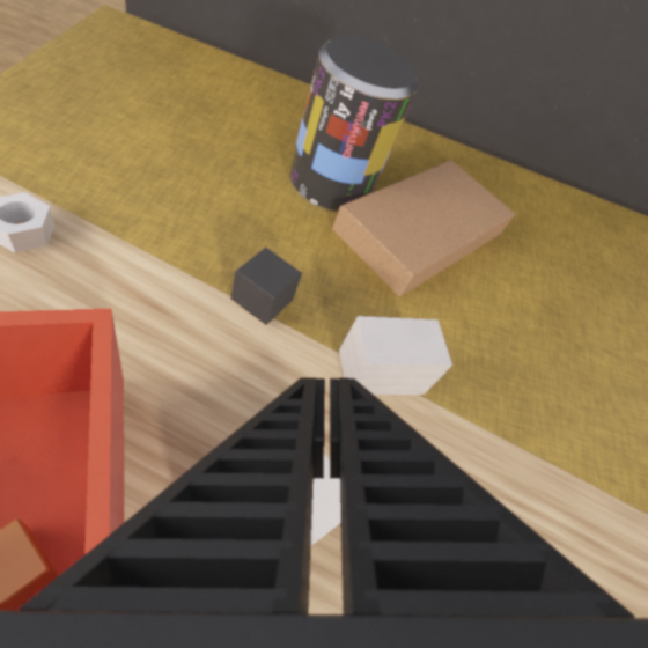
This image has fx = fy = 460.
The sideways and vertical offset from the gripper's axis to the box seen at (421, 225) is seventy-five millimetres to the right and six millimetres up.
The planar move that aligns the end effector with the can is fifteen millimetres to the right and eighty-two millimetres up.
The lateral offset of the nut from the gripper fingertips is one hundred eighty-four millimetres to the left.
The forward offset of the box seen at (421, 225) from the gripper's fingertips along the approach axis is two hundred sixty-four millimetres.
